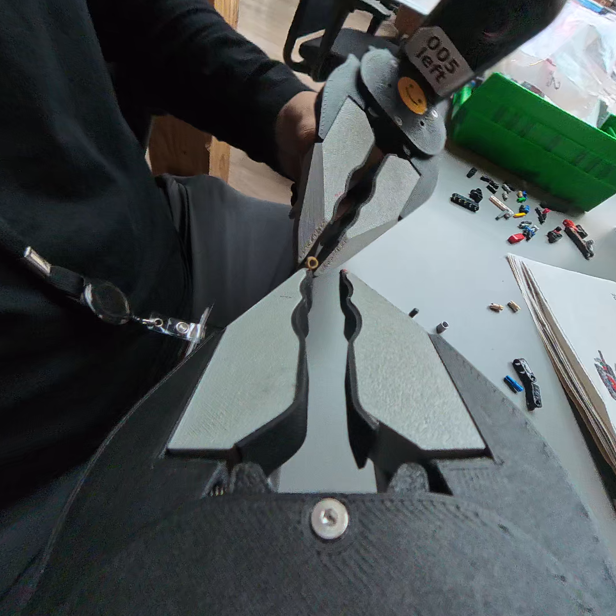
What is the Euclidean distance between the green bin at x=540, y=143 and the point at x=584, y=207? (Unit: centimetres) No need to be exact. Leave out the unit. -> 14
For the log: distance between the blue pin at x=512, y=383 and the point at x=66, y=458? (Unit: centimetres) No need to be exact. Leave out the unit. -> 34
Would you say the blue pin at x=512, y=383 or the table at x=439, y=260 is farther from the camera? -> table
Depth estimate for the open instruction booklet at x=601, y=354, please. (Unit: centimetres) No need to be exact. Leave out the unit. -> 31
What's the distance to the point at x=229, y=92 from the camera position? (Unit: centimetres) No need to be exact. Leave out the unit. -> 28
